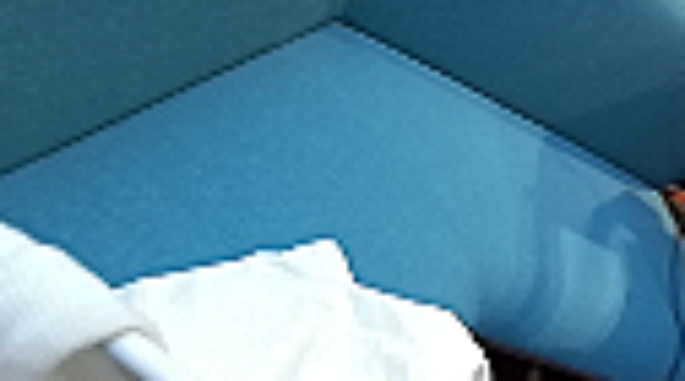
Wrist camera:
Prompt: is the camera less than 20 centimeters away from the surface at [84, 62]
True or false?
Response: False.

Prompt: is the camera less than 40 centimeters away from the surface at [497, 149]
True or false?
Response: False.

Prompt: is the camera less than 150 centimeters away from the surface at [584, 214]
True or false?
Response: True.

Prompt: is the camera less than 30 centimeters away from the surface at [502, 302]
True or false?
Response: False.

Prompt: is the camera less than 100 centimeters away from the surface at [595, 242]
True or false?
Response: True.

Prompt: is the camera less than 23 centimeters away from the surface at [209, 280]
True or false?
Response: False.

